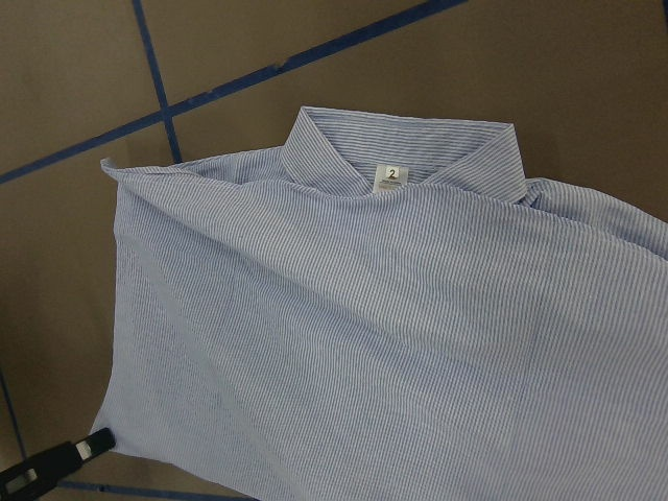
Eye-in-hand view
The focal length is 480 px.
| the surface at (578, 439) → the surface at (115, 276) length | 45.0 cm |
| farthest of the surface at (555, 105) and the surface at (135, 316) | the surface at (135, 316) |
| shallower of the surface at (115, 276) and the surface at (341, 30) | the surface at (341, 30) |
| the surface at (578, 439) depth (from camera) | 32.3 cm |
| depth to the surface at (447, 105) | 34.2 cm |
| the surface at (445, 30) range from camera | 33.4 cm |
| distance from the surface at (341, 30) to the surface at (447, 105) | 9.9 cm |
